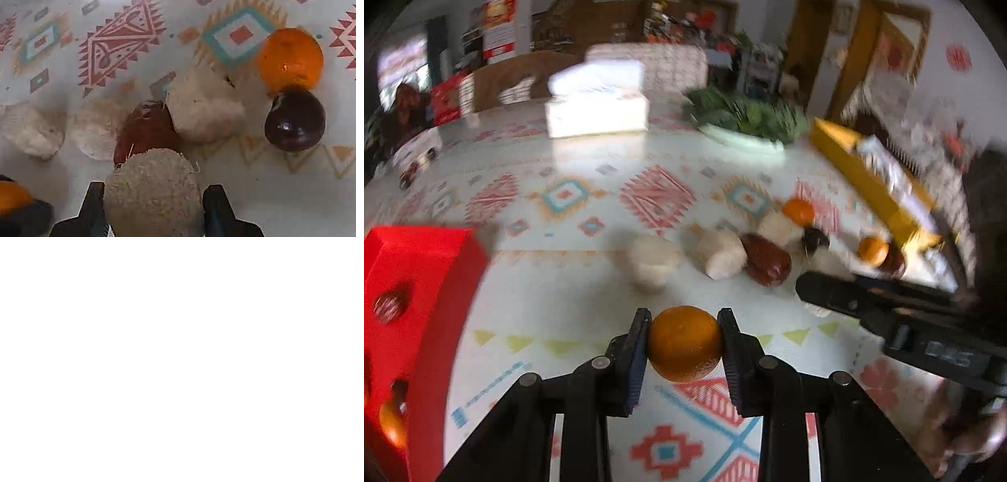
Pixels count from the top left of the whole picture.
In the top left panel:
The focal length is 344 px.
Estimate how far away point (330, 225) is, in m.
0.116
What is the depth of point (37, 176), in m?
0.194
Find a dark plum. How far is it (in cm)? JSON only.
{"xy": [295, 127], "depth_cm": 12.8}
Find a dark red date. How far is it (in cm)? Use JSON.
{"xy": [147, 129], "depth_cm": 14.9}
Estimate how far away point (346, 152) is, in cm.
13.1
